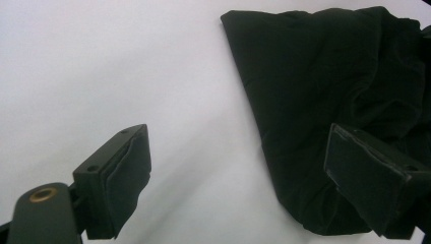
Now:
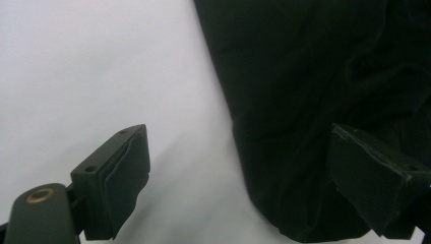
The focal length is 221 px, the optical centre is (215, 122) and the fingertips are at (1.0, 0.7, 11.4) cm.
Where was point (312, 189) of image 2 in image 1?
[331, 192]
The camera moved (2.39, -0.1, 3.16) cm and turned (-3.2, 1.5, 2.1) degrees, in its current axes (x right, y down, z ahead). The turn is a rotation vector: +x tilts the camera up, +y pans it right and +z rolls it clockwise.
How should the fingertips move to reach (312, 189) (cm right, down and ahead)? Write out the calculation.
Same point in image 1: (331, 192)
Lens distortion: small
Without the rotation = (331, 192) rotated by (3.2, -1.5, -2.1) degrees = (324, 174)
Shift in y = 174 - 189 = -15 px
Pixels from centre = 174 - 122 = 52 px
Depth = (focal length * move down - pixels from centre * move ahead) / shift = (221 * (-0.1) - 52 * 3.16) / (-15) = (-22.1 - 164.32) / (-15) = -186.42 / (-15) = 12.4 cm
Right of the camera = (x - centre x) * depth / focal length = (312 - 215) * 12.4 / 221 = 5.4 cm
Down from the camera = (y - centre y) * depth / focal length = (189 - 122) * 12.4 / 221 = 3.8 cm
From the fingertips = (right, down, depth) - fingertips = (5.4, 3.8, 12.4) - (1.0, 0.7, 11.4) = (4.4, 3.1, 1.0) cm
Between the fingers? no
